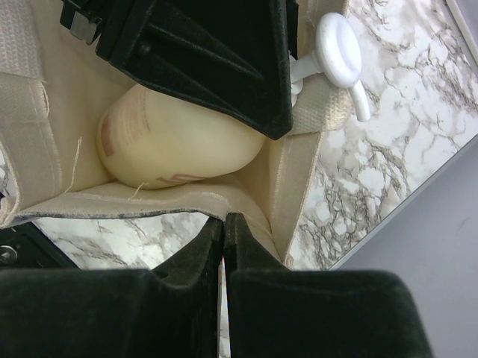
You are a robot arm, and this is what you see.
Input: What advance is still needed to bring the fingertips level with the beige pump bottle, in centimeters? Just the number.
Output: 2.8
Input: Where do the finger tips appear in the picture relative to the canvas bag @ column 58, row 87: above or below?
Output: Below.
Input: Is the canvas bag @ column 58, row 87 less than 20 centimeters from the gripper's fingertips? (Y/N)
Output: Y.
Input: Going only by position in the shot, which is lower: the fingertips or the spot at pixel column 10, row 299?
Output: The spot at pixel column 10, row 299.
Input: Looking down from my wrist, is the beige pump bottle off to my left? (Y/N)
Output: Y.
